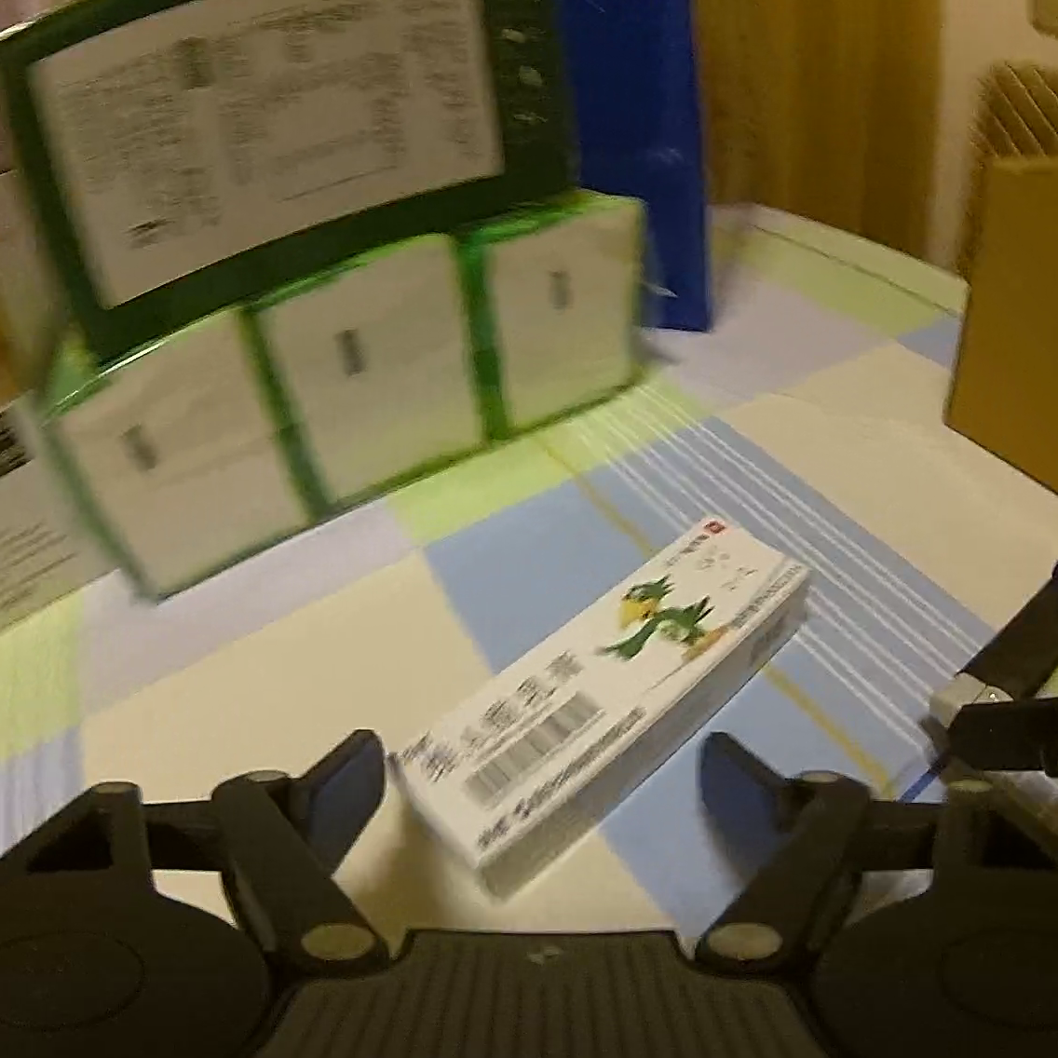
The width of the small white box located at (608, 690) is 5 centimeters.
